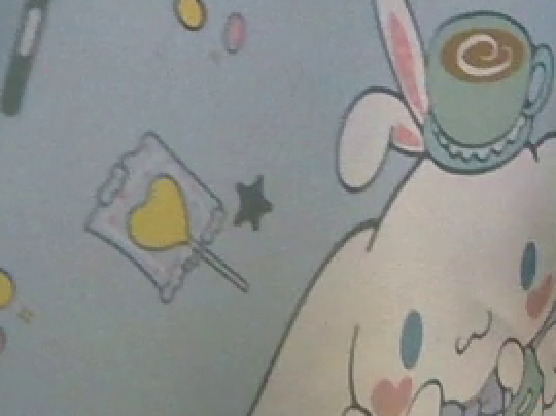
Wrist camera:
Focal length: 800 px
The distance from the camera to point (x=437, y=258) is 11.6 cm.
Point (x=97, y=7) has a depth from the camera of 6.5 cm.
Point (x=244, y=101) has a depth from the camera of 8.1 cm.
